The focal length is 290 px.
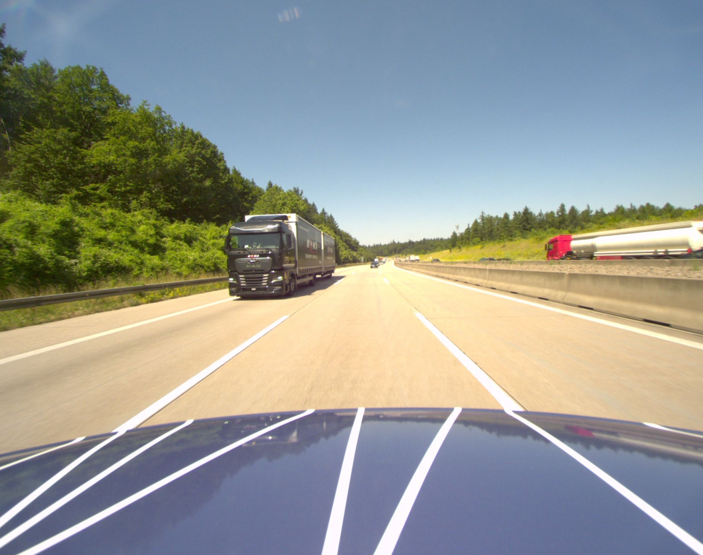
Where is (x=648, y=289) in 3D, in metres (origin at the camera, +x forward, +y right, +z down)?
(6.22, 6.71, 0.26)

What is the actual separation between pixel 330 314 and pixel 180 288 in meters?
10.2

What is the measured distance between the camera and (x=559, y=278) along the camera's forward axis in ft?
30.4

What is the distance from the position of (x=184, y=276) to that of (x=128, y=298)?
8.63 meters

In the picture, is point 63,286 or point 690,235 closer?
point 63,286

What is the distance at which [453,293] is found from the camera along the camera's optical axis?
14099 millimetres

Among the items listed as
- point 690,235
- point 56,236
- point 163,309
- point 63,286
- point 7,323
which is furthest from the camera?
point 690,235

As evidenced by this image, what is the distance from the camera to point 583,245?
84.9ft

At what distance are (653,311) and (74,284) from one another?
20795 millimetres

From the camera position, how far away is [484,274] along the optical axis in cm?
1541

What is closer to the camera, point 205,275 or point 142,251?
point 142,251

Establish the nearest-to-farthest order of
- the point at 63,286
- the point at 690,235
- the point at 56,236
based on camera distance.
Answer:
1. the point at 63,286
2. the point at 56,236
3. the point at 690,235

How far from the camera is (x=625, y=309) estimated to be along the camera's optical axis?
681 centimetres

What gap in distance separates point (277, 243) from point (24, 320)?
8026mm

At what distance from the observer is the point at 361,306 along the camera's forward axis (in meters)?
10.5

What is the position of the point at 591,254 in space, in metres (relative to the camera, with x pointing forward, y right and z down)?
(26.62, 23.16, -2.19)

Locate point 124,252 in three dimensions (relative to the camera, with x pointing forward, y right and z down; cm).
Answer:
(1802, -1393, -158)

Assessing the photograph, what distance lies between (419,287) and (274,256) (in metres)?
8.95

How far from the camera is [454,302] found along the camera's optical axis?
35.7ft

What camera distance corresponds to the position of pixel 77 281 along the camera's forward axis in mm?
13927

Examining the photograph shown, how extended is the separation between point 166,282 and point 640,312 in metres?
19.6

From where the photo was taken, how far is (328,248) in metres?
25.1

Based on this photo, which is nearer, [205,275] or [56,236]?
[56,236]
